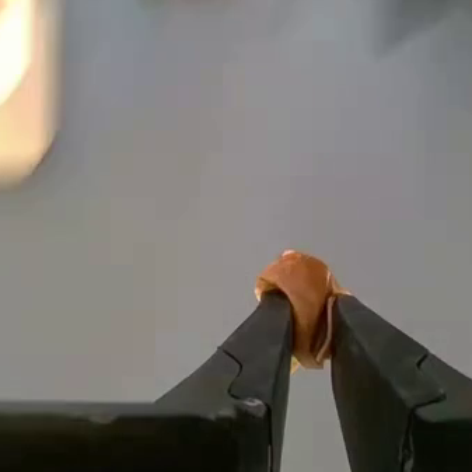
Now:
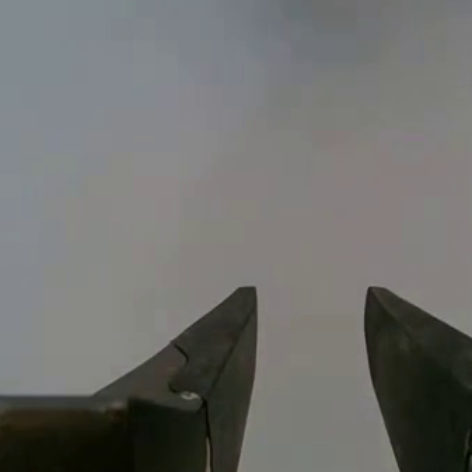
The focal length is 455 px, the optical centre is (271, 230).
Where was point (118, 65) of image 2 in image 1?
[343, 220]
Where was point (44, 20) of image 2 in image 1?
[274, 189]
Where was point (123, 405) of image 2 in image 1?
on the gripper
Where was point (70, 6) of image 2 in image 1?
[292, 174]
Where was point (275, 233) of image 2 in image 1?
out of view
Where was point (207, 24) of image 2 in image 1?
[404, 175]
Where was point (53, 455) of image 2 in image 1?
on the gripper
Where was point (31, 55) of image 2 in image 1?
[272, 220]
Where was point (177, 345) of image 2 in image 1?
on the gripper
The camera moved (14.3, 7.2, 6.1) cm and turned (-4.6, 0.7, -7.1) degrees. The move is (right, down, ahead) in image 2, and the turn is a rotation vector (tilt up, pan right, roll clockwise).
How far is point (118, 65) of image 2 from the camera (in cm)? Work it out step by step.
In image 1: (343, 220)
Lens distortion: small
Without the rotation = (343, 220) rotated by (4.6, -0.7, 7.1) degrees = (341, 192)
Disparity in x = 341 − 118 = 223 px
Pixels from centre = 341 − 271 = 70 px
Depth = (focal length × move right − pixels from centre × move ahead) / disparity = (455 × 14.3 − 70 × 6.1) / 223 = (6506.5 − 427) / 223 = 6079.5 / 223 = 27.3 cm
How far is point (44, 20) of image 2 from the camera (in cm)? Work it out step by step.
In image 1: (274, 189)
Lens distortion: small
Without the rotation = (274, 189) rotated by (4.6, -0.7, 7.1) degrees = (276, 152)
Disparity in x = 276 − 44 = 232 px
Pixels from centre = 276 − 271 = 5 px
Depth = (focal length × move right − pixels from centre × move ahead) / disparity = (455 × 14.3 − 5 × 6.1) / 232 = (6506.5 − 30.5) / 232 = 6476 / 232 = 27.9 cm
